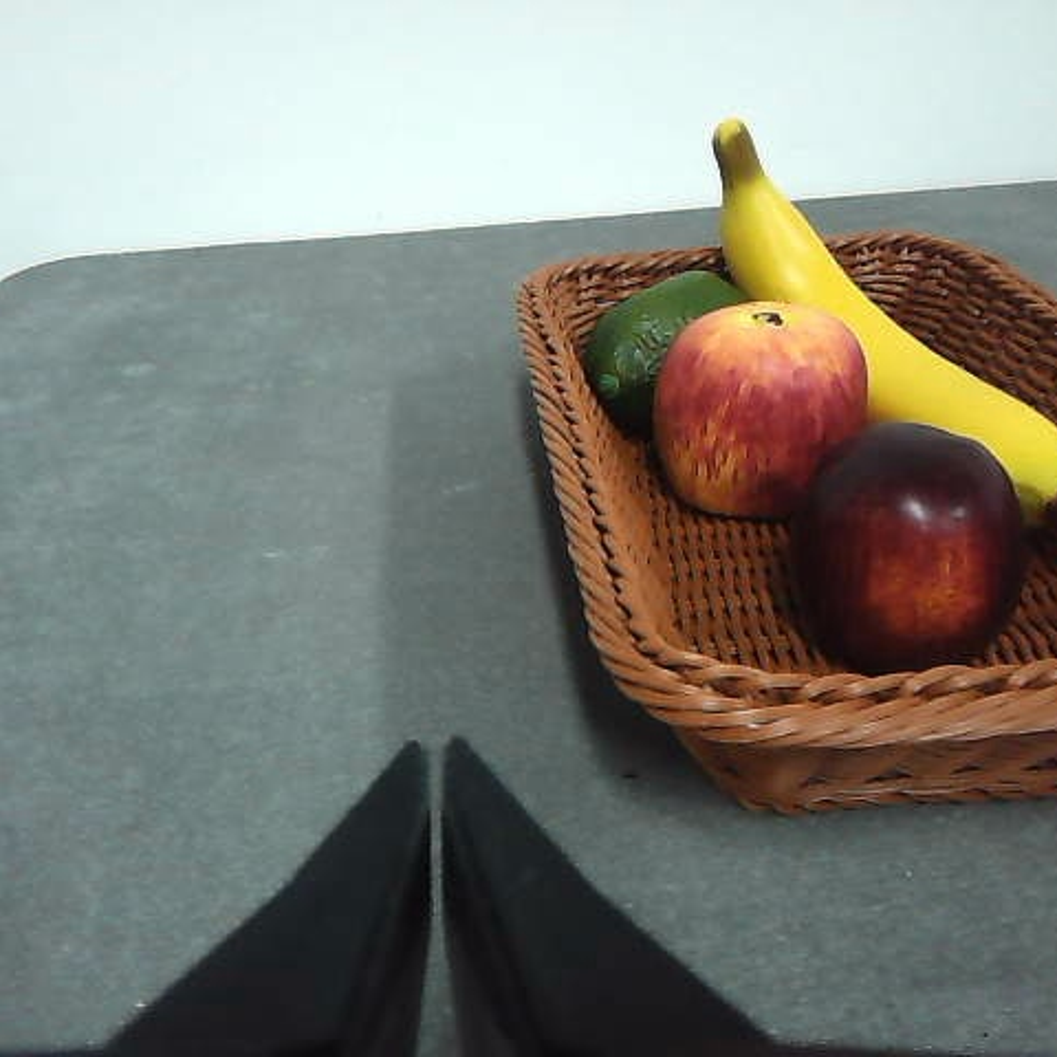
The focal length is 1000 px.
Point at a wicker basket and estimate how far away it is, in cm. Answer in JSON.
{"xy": [688, 600], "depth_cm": 31.7}
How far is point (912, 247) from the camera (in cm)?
43.3
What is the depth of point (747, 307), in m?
0.339
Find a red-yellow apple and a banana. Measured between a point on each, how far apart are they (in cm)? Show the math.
Red-yellow apple: at (760, 390), depth ≈ 31.6 cm
Banana: at (780, 258), depth ≈ 39.1 cm
Gap across the image ≈ 6.9 cm
Depth gap = 39.1 - 31.6 = 7.5 cm
Straight-line distance = √(gap across the image² + depth gap²) = √(6.9² + 7.5²) = 10.2 cm
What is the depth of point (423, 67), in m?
0.640
